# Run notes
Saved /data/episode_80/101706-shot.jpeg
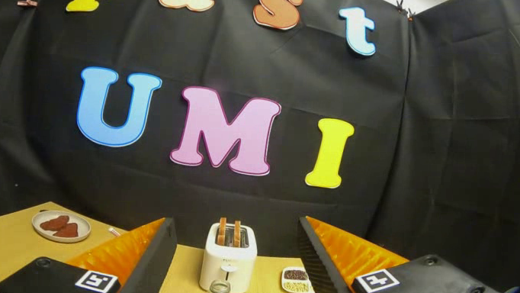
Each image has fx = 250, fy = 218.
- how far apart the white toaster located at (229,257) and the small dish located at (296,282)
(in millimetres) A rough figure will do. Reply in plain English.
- I get 229 millimetres.
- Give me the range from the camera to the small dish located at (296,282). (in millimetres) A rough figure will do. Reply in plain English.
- About 573 millimetres from the camera.
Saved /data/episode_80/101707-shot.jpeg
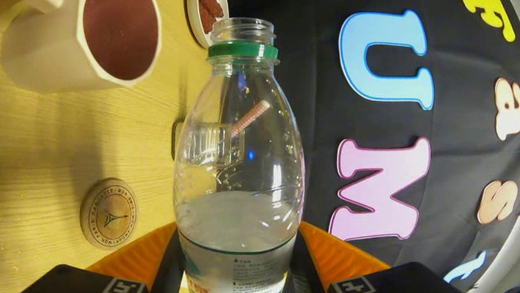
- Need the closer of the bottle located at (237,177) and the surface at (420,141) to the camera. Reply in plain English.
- The bottle located at (237,177) is nearer the lens.
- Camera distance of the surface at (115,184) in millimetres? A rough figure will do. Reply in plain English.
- 227 millimetres.
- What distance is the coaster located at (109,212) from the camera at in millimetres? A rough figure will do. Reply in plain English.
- Looks like 212 millimetres.
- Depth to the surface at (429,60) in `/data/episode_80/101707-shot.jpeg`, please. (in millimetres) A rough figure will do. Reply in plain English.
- 577 millimetres, roughly.
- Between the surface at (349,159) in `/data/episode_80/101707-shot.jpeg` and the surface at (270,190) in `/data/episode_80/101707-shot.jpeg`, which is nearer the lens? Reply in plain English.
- The surface at (270,190) in `/data/episode_80/101707-shot.jpeg` is closer.
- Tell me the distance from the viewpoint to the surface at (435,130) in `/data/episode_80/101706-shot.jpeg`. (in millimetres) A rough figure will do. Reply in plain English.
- Around 838 millimetres.
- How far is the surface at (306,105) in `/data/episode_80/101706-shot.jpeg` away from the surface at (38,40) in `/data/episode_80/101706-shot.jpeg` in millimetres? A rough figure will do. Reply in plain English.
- Somewhere around 1218 millimetres.
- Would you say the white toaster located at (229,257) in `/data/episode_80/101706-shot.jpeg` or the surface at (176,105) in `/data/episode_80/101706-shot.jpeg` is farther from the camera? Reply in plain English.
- The farther one is the surface at (176,105) in `/data/episode_80/101706-shot.jpeg`.
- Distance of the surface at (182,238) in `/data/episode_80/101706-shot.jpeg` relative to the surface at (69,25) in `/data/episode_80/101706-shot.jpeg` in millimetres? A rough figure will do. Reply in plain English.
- ~1101 millimetres
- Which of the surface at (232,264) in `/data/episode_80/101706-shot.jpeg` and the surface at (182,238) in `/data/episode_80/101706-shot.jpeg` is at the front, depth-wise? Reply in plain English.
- Closer: the surface at (232,264) in `/data/episode_80/101706-shot.jpeg`
